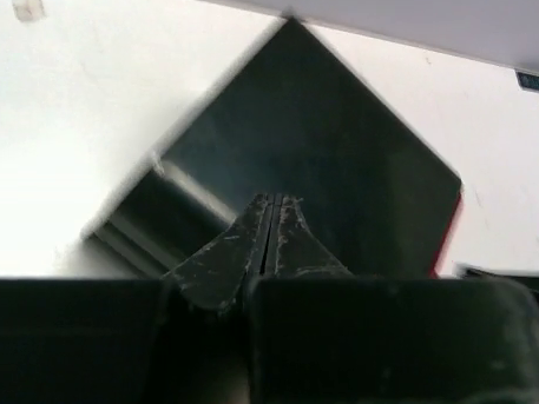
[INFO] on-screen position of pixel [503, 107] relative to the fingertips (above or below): above
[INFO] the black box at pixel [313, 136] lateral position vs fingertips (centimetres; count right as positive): 1.8
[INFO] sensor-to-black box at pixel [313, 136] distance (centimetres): 30.2
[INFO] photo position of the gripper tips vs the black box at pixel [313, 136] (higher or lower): lower
